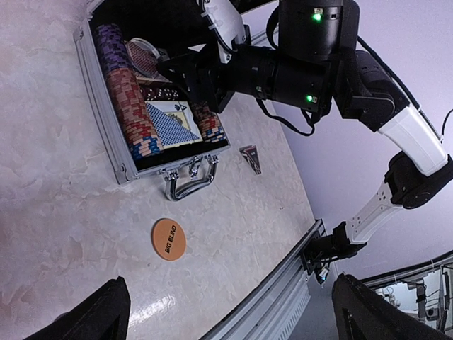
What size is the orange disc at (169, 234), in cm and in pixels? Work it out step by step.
True size ≈ 4.9 cm
Edge pixels: (169, 218), (169, 261)
Size in pixels = 261 − 218 = 43 px
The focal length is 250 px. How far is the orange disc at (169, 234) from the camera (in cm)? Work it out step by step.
Distance = focal length × true size / size in pixels = 250 × 4.9 / 43 = 28.5 cm
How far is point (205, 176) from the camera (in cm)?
36.8
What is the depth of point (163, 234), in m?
0.269
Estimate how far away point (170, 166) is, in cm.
27.1
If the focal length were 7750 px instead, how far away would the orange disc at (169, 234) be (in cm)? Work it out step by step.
Distance = focal length × true size / size in pixels = 7750 × 4.9 / 43 = 883.1 cm
